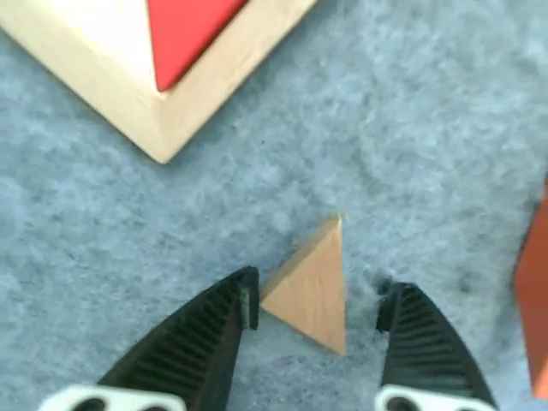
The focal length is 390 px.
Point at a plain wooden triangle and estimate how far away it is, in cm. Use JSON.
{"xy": [312, 287], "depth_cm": 11.2}
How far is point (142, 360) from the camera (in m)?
0.082
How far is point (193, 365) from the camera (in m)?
0.083
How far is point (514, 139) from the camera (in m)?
0.098
